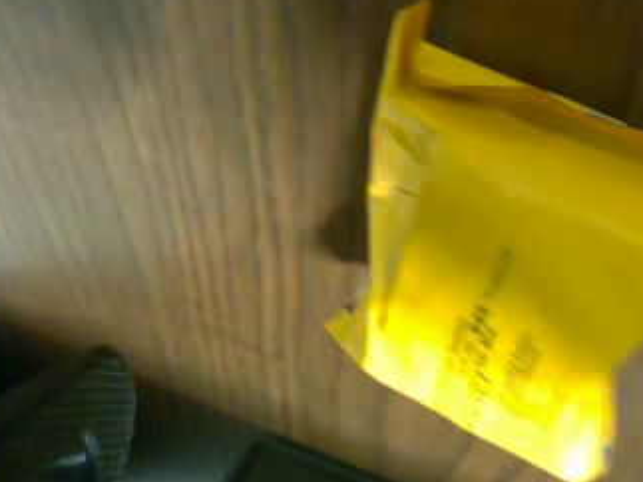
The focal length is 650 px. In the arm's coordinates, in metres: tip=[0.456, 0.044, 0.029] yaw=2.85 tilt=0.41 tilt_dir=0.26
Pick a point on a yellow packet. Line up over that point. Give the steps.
Yellow packet: at (564, 226)
Spot straight below the gripper: (429, 353)
Offset right in the image ≈ 0.016 m
Offset up in the image ≈ 0.029 m
Image right, in the arm's axes = (cos(yaw), sin(yaw)) = (cos(2.85), sin(2.85)) = (-0.958, 0.287)
Image up, in the arm's axes = (-sin(yaw), cos(yaw)) = (-0.287, -0.958)
Move = offset right · image right + offset up · image up = 0.016 · (-0.958, 0.287) + 0.029 · (-0.287, -0.958) = (-0.024, -0.023) m
Goal = tip + move = (0.456, 0.044) + (-0.024, -0.023) = (0.432, 0.021) m
Length of the move = √((-0.024)² + (-0.023)²) = 0.033 m
Lined up before moving (within 0.02 m)? 0.033 ≥ 0.02, so no
